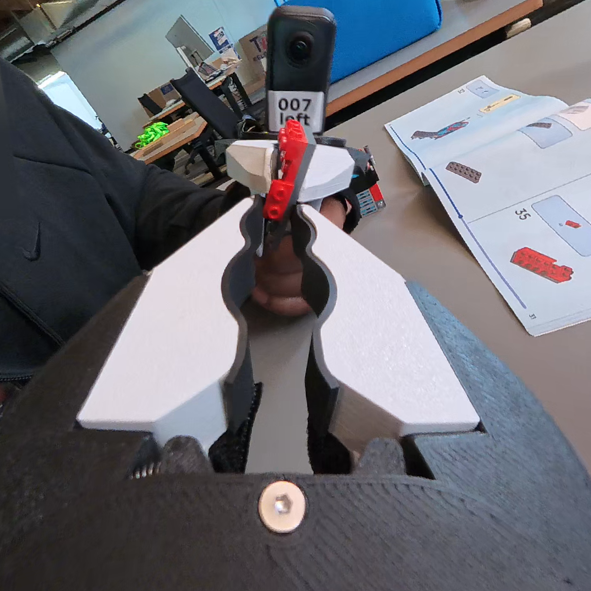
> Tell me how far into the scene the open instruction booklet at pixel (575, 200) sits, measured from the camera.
about 24cm
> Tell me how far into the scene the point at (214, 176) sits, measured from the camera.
about 367cm
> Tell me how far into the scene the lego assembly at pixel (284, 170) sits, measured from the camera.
about 13cm
